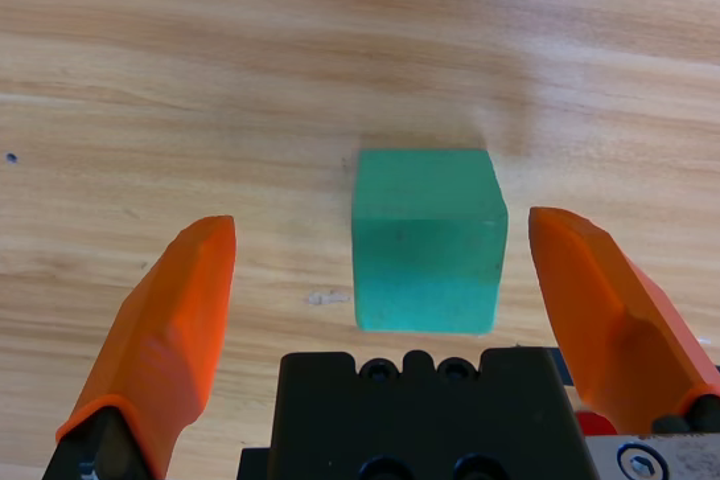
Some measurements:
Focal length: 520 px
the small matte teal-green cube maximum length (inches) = 2.2
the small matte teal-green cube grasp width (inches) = 1.5
